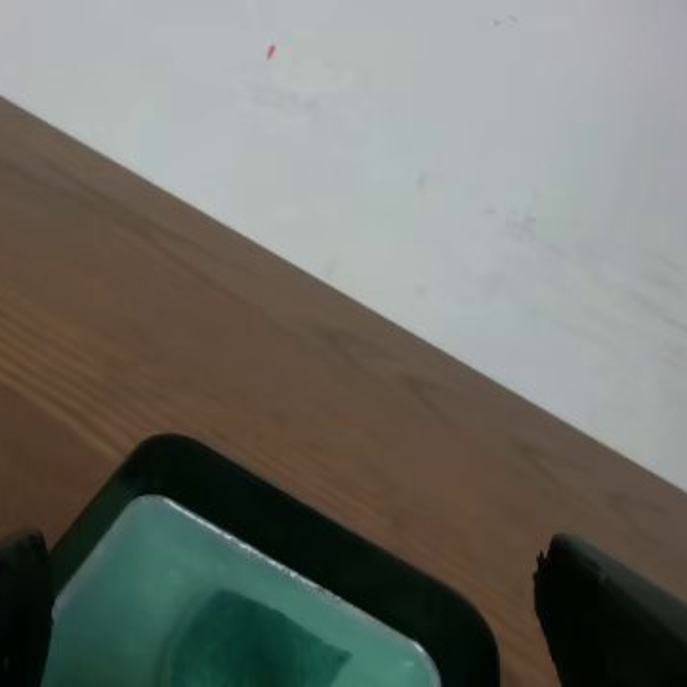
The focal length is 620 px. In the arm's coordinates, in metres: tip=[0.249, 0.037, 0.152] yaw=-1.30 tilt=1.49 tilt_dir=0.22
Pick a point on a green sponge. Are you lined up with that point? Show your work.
Green sponge: pixel (239, 647)
Spot straight below the gripper: below the image
Gap right in the image ≈ 0.046 m
Gap up in the image ≈ 0.075 m
Image right, in the arm's axes = (cos(yaw), sin(yaw)) = (cos(-1.30), sin(-1.30)) = (0.267, -0.964)
Image up, in the arm's axes = (-sin(yaw), cos(yaw)) = (0.964, 0.267)
Move = gap right · image right + gap up · image up = 0.046 · (0.267, -0.964) + 0.075 · (0.964, 0.267) = (0.085, -0.024) m
Target = tip + move = (0.249, 0.037) + (0.085, -0.024) = (0.334, 0.013) m
Length of the move = √(0.085² + (-0.024)²) = 0.088 m
Lined up (within 0.02 m)? 0.088 ≥ 0.02, so no
